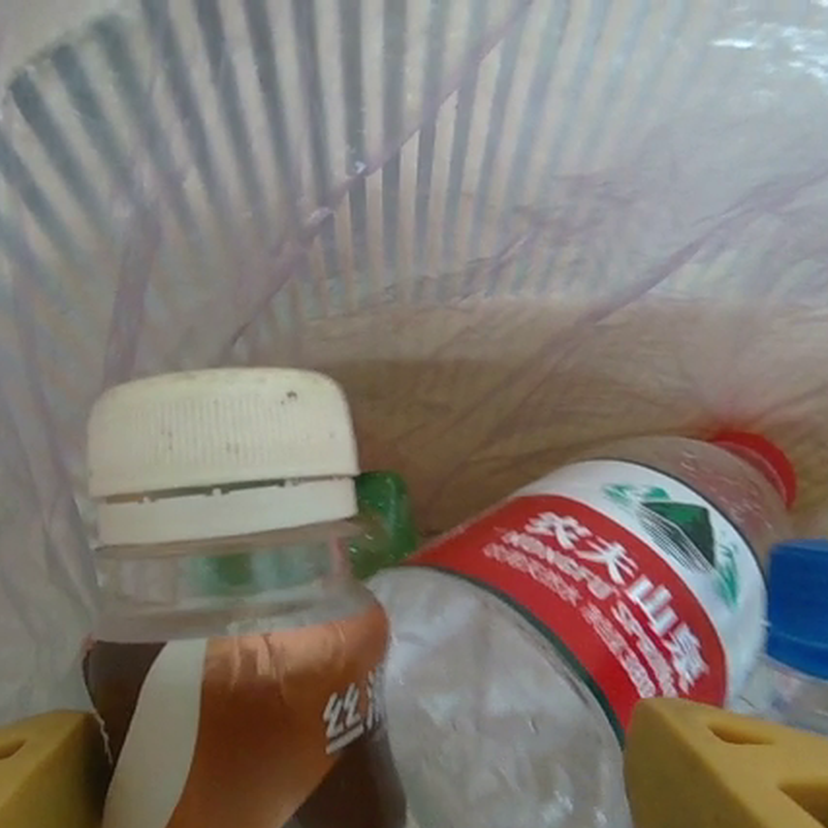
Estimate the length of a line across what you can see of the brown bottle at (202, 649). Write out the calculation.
Physical size ≈ 3.2 cm
Endpoints: (92, 649), (386, 649)
Apparent size = 386 − 92 = 294 px
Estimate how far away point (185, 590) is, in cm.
7.9
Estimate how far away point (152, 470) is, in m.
0.078
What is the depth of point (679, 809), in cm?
7.9
